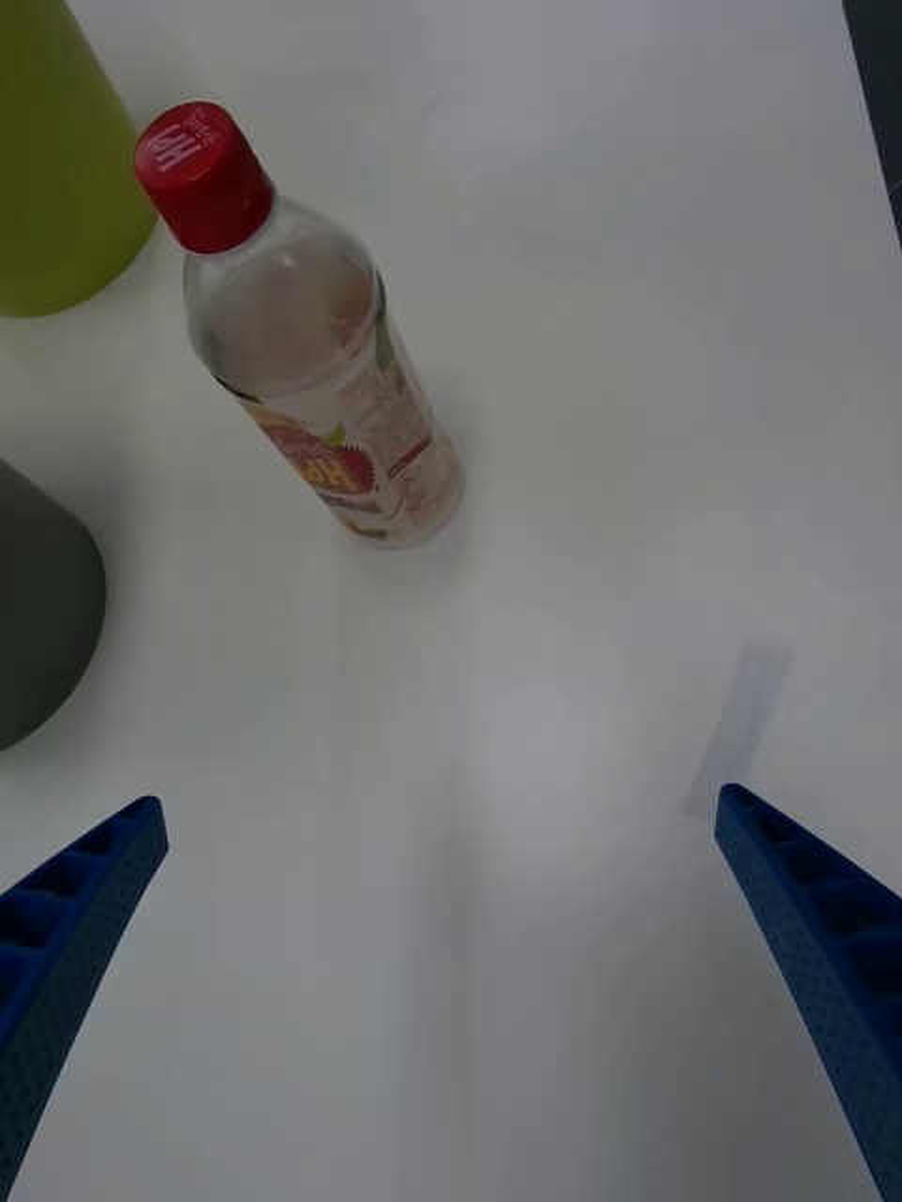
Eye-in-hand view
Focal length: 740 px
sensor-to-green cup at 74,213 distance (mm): 431
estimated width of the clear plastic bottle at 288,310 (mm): 65
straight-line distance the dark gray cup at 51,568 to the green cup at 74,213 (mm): 224
